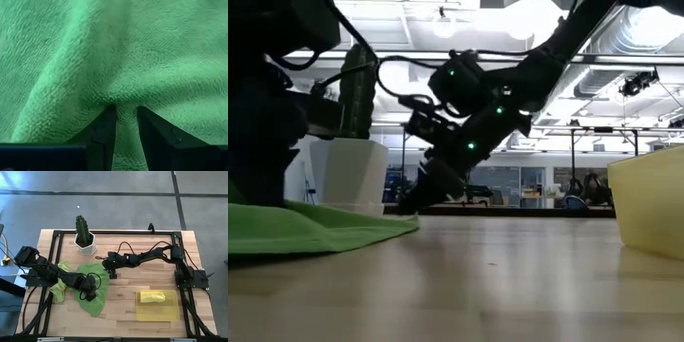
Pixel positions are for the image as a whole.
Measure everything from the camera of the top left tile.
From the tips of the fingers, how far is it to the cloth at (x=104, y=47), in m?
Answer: 0.049 meters.
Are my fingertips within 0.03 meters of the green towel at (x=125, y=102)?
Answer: Yep.
